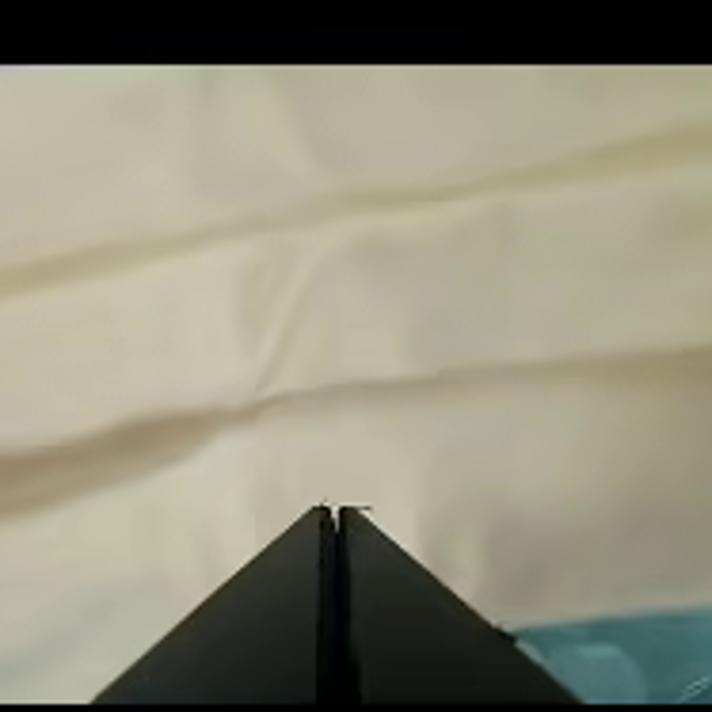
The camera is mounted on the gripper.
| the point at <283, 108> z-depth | 27.9cm. |
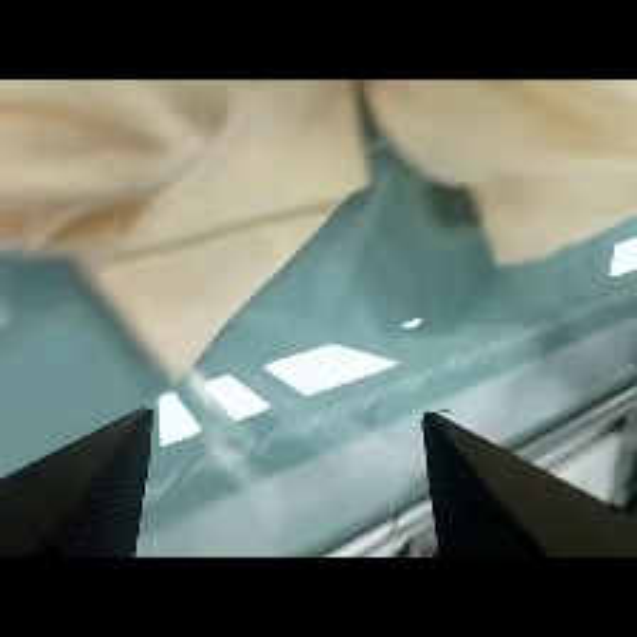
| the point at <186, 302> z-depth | 25.3cm. |
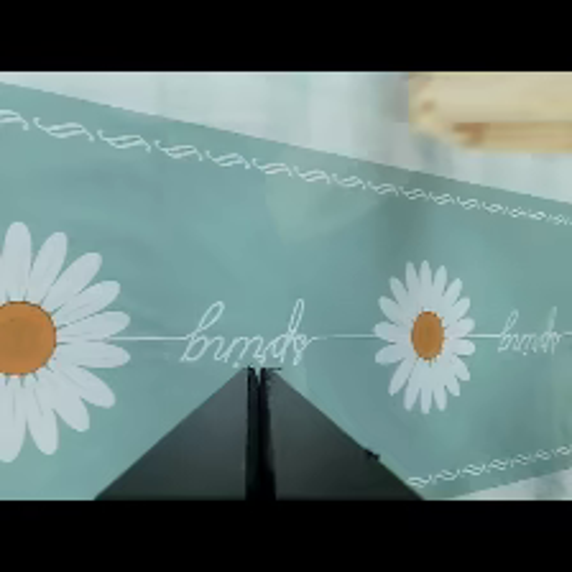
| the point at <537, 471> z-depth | 56.1cm. |
